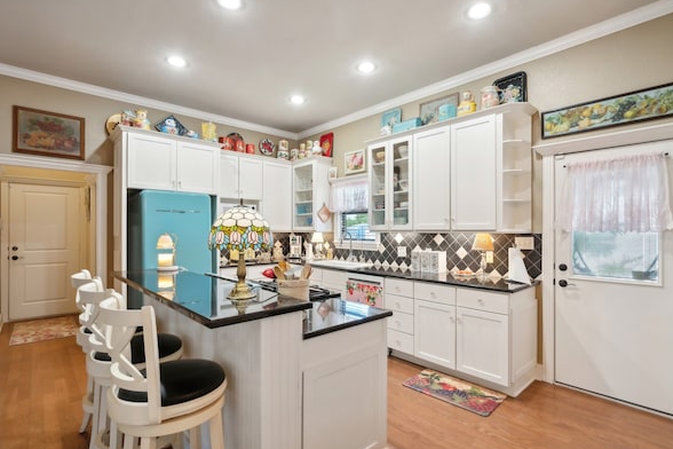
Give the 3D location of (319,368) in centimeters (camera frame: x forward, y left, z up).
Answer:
(158, 8, -67)

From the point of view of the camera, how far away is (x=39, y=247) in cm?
549

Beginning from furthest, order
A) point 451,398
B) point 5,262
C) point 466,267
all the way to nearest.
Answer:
point 5,262, point 466,267, point 451,398

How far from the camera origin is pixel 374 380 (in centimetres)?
182

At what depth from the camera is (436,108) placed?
12.3 feet

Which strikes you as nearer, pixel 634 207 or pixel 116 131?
pixel 634 207

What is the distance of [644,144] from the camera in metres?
2.45

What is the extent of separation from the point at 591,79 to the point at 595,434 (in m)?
2.67

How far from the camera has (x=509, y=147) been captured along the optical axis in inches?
121

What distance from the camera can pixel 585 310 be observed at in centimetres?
271

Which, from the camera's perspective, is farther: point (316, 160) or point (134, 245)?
point (316, 160)

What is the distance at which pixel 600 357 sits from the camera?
2.62 m

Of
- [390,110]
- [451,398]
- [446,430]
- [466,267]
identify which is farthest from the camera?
[390,110]

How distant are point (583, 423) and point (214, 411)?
2478mm

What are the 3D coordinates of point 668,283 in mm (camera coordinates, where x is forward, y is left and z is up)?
(2340, -2393, -424)

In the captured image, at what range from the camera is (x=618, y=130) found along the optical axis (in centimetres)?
256

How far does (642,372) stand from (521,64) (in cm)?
274

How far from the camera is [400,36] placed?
2814 mm

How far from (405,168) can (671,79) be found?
7.28ft

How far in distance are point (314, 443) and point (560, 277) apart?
2476 millimetres

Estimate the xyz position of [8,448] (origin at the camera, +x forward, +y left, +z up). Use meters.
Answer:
(2.13, 2.01, -1.37)

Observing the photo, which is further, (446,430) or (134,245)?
(134,245)

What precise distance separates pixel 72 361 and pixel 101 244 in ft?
4.17
